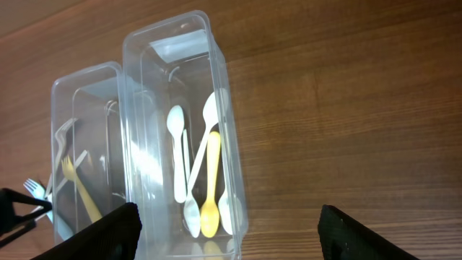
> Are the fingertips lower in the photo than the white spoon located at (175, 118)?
Yes.
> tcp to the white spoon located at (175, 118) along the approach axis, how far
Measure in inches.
The white spoon located at (175, 118) lies ahead of the gripper tips, along the gripper axis, by 11.4 in.
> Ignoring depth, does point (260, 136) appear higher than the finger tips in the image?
Yes.
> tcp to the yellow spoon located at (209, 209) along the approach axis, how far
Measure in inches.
The yellow spoon located at (209, 209) lies ahead of the gripper tips, along the gripper axis, by 7.7 in.
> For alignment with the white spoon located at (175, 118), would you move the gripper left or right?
To reach the white spoon located at (175, 118), the hand has to go left.
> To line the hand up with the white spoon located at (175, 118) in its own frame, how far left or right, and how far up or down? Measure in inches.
The alignment correction needed for the white spoon located at (175, 118) in the gripper's frame is 3.6 in left and 3.0 in down.
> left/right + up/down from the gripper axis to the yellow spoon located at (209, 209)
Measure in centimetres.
Aligning the claw with the yellow spoon located at (209, 209) in the gripper's own frame takes 3.0 cm left and 18.4 cm down.
